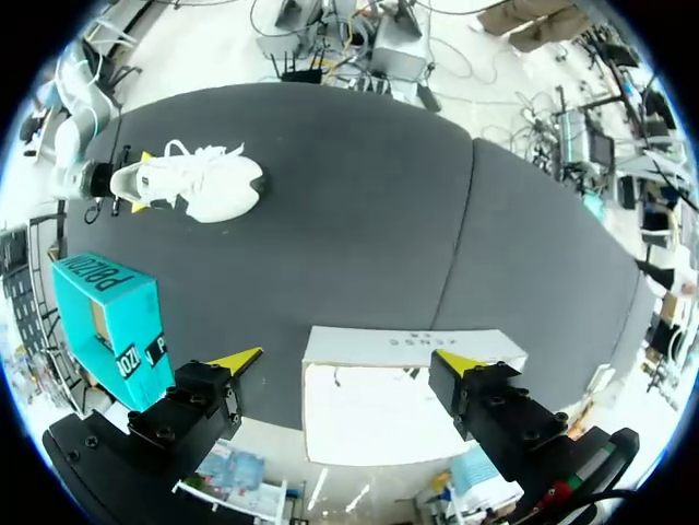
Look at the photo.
depth check: pixel (354, 163) vs pixel (431, 327), which is farther
Reply in plain English.
Answer: Comparing pixel (431, 327) and pixel (354, 163), the more distant object is pixel (431, 327).
depth check: pixel (389, 432) vs pixel (425, 83), which is farther
Reply in plain English.
Answer: Comparing pixel (425, 83) and pixel (389, 432), the more distant object is pixel (425, 83).
depth check: pixel (519, 257) vs pixel (418, 84), which is farther
Reply in plain English.
Answer: Comparing pixel (418, 84) and pixel (519, 257), the more distant object is pixel (418, 84).
Give me the range from the camera to pixel (272, 298). Reply in plain English.
Answer: Pixel (272, 298) sits 36.8 centimeters from the camera.
How far do you reckon pixel (425, 83) is from pixel (418, 84)? Reply in plain English.
Answer: Straight-line distance, pixel (425, 83) to pixel (418, 84): 5.4 centimeters.
